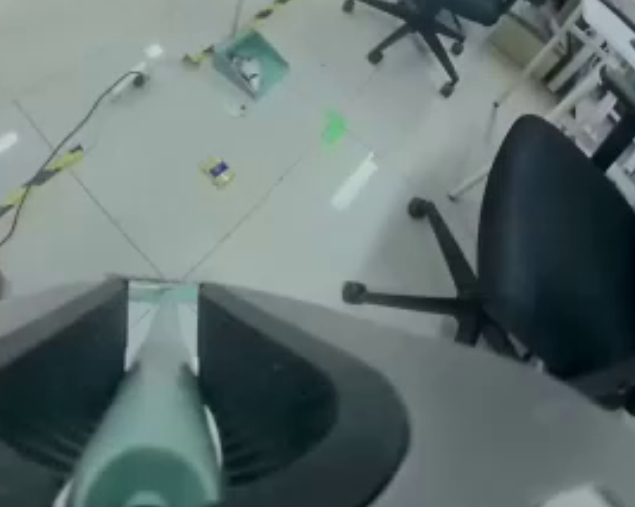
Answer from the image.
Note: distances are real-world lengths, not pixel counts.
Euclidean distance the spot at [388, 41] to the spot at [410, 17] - 0.22 m
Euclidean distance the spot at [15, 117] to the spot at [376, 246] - 1.22 m
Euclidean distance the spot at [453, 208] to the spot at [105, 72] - 1.34 m
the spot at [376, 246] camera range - 1.21 m
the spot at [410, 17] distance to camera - 1.50 m
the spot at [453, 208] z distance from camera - 1.39 m
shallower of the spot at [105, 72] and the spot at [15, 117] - The spot at [15, 117]
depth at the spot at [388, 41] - 1.44 m
